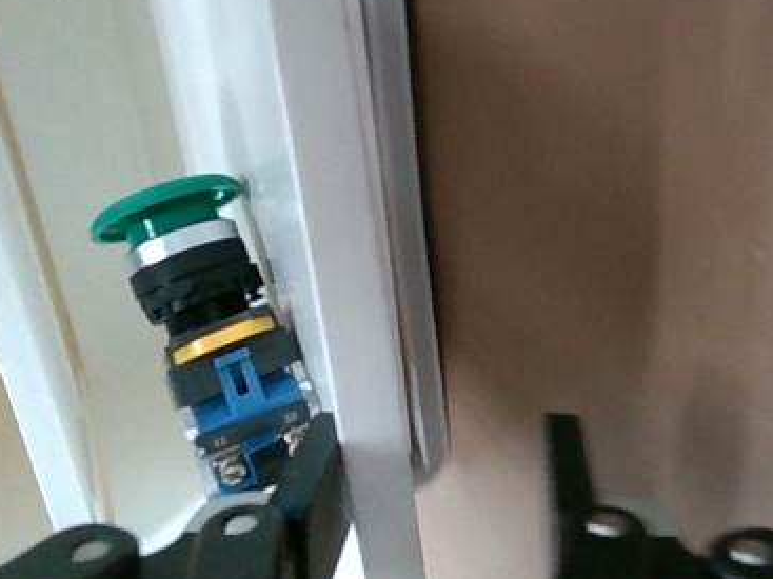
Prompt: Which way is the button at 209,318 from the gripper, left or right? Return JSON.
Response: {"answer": "left"}

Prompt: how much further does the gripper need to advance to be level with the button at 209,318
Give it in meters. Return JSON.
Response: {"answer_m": 0.040}

